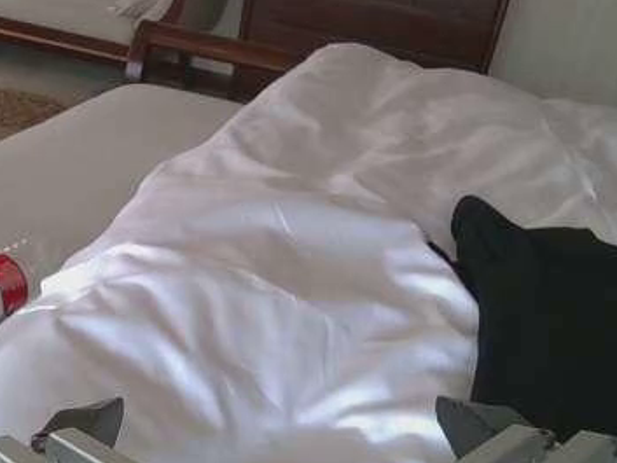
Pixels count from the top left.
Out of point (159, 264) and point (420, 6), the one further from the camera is point (420, 6).
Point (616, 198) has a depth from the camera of 0.95 meters.
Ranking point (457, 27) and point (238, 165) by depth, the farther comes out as point (457, 27).
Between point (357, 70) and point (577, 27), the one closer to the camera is point (357, 70).
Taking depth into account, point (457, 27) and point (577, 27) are 0.77 meters apart.
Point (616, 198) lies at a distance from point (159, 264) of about 0.71 meters.
